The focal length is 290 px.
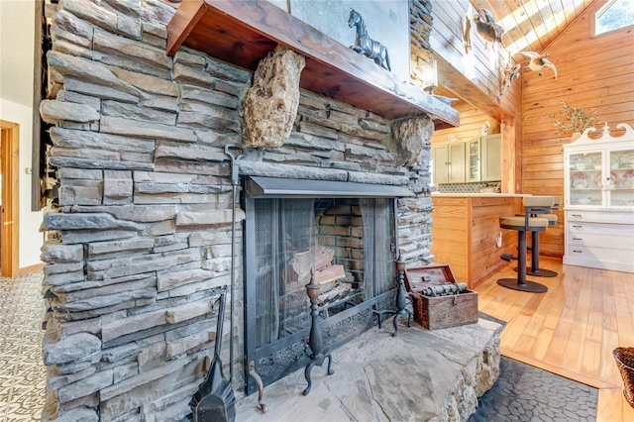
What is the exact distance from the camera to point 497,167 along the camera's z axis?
194 inches

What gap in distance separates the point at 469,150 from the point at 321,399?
17.4 feet

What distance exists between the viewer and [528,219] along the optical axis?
10.7ft

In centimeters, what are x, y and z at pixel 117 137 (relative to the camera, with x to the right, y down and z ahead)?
(-64, -24, 93)

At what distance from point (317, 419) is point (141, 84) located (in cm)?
134

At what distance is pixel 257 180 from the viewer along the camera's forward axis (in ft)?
3.82

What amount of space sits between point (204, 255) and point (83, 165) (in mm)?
472

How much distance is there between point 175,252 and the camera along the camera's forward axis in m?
1.04

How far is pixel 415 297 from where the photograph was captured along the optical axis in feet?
6.09

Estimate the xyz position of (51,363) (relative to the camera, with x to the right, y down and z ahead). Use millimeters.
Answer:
(-747, 427, 809)

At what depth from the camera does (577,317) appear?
2484 mm

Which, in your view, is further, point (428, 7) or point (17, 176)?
point (17, 176)

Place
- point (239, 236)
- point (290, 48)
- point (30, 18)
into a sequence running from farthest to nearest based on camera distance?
point (30, 18), point (239, 236), point (290, 48)

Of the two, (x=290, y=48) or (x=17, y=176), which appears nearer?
(x=290, y=48)

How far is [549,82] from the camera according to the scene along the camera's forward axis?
4918 millimetres

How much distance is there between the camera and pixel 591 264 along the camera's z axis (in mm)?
4141

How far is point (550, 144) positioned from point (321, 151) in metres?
5.24

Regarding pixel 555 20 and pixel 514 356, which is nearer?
pixel 514 356

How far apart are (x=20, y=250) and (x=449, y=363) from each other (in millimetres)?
5181

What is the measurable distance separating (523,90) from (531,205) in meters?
3.12

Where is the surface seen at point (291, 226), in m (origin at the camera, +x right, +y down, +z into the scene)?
(-0.12, 0.08, 1.42)

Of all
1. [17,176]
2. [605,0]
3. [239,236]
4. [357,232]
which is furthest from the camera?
[605,0]

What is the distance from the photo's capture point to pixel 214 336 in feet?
3.64
